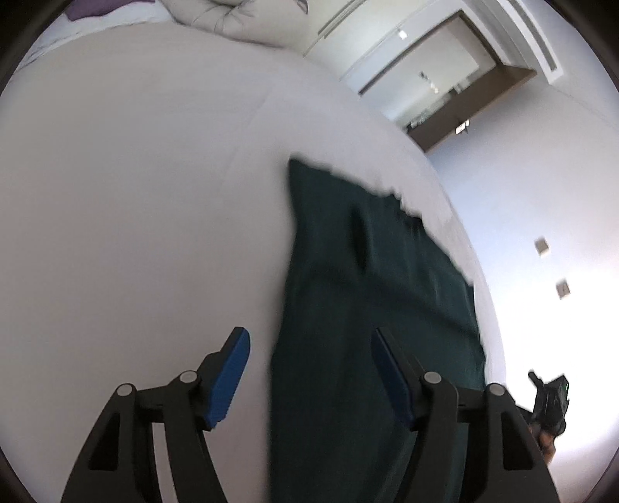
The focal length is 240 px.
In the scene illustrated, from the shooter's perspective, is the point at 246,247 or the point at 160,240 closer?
the point at 160,240

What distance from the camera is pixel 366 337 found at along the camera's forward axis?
0.22 meters

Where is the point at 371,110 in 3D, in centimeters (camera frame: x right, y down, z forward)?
(30.5, -76.7, 93.6)

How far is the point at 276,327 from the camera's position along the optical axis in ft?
0.55

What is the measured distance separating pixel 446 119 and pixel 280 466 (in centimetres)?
256.9

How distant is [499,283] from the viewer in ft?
3.67

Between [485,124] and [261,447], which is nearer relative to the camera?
[261,447]

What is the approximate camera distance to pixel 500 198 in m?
1.23

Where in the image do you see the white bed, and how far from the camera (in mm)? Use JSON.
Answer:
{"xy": [154, 174], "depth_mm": 156}

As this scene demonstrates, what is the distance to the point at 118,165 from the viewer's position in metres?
0.14

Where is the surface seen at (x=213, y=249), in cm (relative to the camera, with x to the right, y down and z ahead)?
(-7.0, -1.4, 16.5)

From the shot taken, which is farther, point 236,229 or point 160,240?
point 236,229

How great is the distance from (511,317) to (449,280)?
3.741ft

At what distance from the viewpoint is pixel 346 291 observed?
0.23 meters

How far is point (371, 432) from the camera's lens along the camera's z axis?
170 mm

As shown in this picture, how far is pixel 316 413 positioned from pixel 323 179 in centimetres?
27.1

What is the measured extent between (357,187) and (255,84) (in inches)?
11.87

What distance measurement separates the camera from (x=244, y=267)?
0.573 feet
